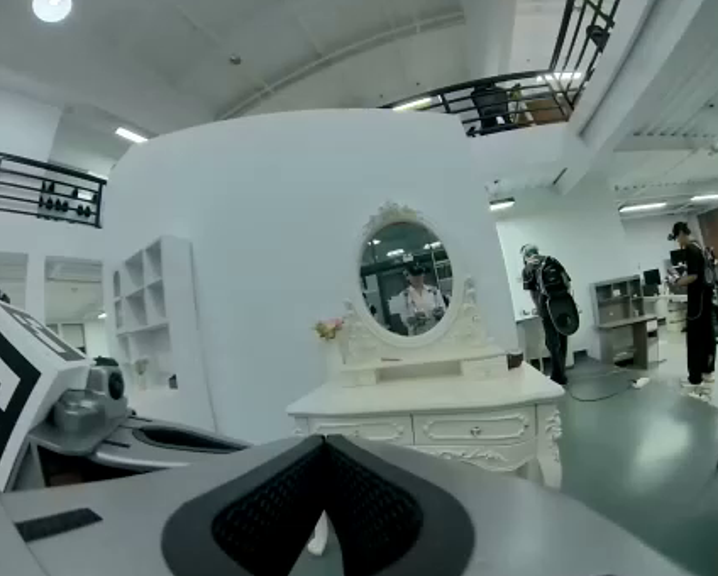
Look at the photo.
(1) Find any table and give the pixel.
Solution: column 429, row 404
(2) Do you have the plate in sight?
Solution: No
